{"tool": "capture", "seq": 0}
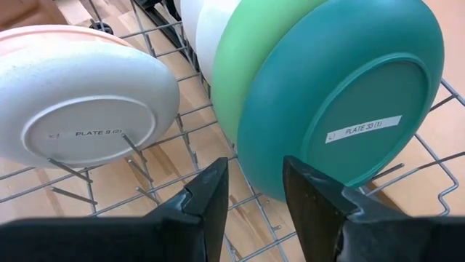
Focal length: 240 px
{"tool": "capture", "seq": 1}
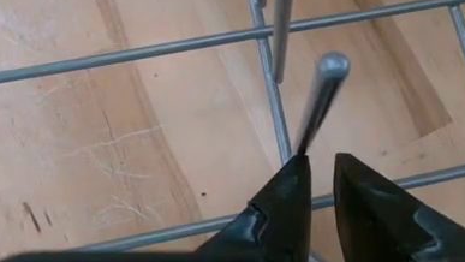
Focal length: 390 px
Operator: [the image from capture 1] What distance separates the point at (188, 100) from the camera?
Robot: 17.1 centimeters
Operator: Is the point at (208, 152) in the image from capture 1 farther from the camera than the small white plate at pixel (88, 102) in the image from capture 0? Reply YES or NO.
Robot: NO
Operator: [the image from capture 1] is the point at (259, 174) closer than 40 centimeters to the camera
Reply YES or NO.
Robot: YES
